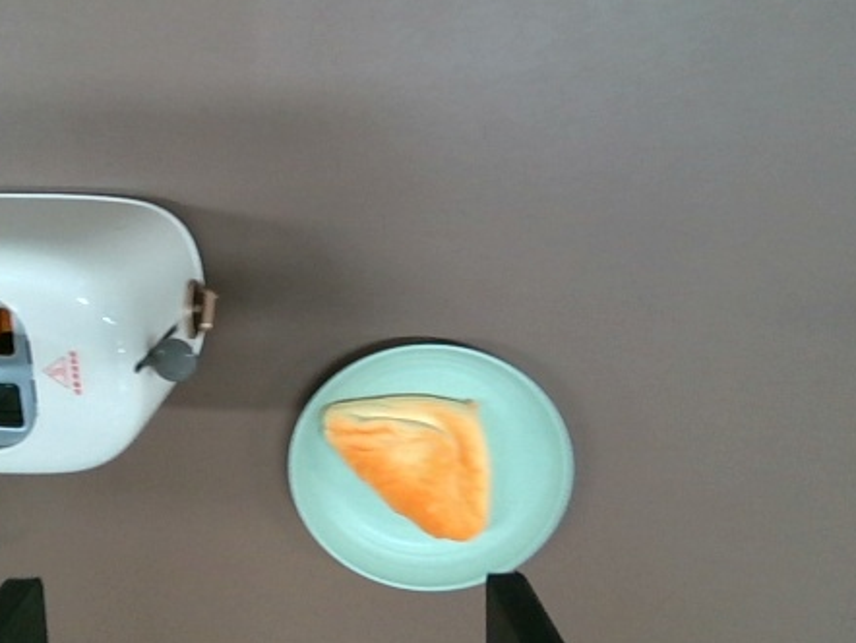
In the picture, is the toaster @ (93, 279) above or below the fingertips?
above
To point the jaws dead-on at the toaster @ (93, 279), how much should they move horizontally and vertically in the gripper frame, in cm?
left by 10.4cm, up by 4.1cm
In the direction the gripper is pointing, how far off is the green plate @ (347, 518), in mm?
roughly 395mm
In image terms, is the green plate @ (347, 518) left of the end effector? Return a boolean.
false
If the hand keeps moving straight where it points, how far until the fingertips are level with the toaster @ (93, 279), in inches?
roughly 8.8in
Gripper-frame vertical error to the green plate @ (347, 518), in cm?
down by 15.5cm
